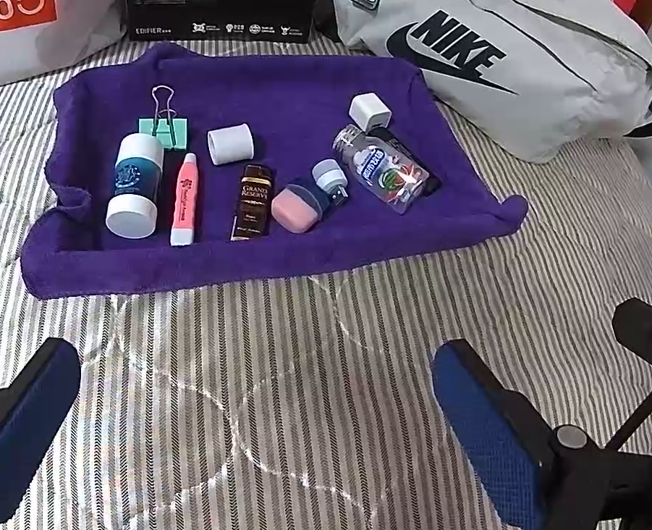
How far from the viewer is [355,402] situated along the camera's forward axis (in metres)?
0.28

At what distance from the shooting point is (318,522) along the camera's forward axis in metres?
0.24

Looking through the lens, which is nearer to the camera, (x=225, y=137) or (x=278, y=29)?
(x=225, y=137)

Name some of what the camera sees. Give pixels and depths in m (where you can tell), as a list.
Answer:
- clear rigid candy bottle (381, 169)
- purple towel (264, 255): 0.287 m

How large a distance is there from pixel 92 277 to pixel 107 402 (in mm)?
81

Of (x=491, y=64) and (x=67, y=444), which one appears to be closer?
(x=67, y=444)

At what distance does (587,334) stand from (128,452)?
370 mm

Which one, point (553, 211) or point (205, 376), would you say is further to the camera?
point (553, 211)

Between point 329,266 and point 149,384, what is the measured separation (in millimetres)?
146

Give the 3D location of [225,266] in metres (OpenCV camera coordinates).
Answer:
(-0.065, 0.002, 0.284)

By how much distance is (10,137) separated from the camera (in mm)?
322

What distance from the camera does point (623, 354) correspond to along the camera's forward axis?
0.34 m

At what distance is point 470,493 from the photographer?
26.0cm

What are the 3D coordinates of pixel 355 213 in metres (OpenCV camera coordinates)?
(0.024, -0.040, 0.350)

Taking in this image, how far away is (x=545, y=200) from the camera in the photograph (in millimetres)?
417

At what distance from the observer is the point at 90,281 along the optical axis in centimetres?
26.0

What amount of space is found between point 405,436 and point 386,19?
390mm

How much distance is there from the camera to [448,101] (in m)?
0.44
